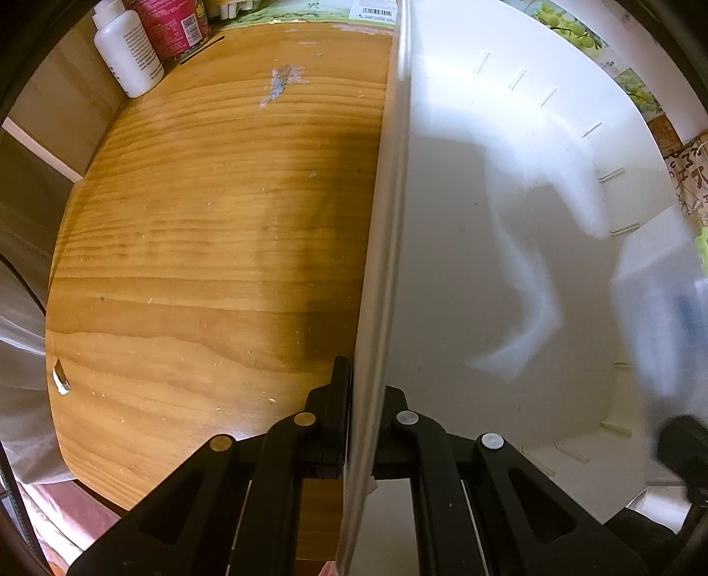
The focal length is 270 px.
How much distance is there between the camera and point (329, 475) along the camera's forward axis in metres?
0.070

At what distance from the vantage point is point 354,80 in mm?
215

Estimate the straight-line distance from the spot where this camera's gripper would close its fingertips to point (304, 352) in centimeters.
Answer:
5.9

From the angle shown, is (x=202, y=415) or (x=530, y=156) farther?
(x=530, y=156)

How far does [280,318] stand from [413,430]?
0.412 ft

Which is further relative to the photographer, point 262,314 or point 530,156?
point 530,156

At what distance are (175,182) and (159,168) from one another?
32 mm

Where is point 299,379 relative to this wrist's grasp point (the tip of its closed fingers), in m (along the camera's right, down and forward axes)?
(-0.037, 0.022, 0.045)

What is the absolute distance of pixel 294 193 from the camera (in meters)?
0.192

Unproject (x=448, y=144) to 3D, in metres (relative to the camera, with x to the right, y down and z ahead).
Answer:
(0.083, -0.136, 0.208)

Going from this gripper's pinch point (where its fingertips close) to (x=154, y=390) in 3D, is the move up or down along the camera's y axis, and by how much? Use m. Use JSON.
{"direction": "down", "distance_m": 0.038}

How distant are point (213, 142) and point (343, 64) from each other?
0.165m

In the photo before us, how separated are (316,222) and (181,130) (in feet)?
0.582

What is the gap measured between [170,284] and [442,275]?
0.665 ft

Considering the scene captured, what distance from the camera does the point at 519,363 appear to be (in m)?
0.186

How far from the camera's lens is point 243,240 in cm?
18.3

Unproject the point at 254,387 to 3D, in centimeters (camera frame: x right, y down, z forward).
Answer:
(-6.9, 6.3, 17.1)

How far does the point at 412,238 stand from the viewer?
7.28 inches

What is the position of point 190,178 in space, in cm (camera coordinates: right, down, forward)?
(-14.0, -9.9, 18.4)

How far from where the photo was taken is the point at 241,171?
189 millimetres

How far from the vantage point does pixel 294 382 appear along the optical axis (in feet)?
0.575

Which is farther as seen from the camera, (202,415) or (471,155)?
(471,155)

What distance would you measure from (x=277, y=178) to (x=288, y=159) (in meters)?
0.020

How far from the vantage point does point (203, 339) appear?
0.171 m

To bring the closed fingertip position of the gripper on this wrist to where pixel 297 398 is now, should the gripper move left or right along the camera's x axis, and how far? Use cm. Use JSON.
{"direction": "left", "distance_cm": 4.0}
